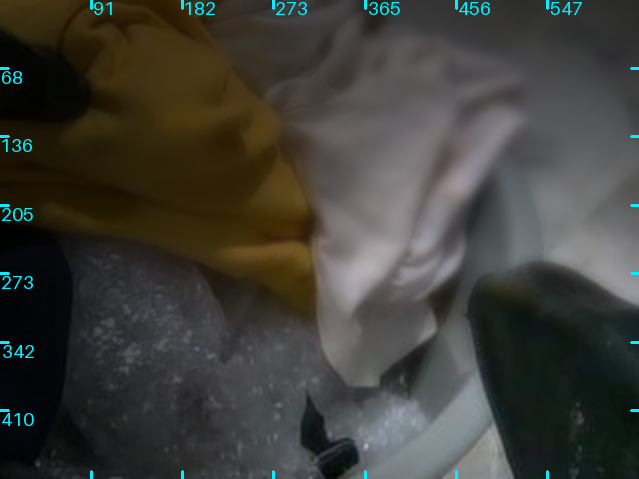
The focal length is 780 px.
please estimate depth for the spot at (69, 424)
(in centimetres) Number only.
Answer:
24.8
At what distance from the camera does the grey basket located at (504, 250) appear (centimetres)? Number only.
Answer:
35.7
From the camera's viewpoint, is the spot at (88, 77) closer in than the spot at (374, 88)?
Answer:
Yes
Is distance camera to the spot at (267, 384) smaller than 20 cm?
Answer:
No
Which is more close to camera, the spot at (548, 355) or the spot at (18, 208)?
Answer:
spot at (548, 355)
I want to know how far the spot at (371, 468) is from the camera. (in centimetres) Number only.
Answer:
27.0
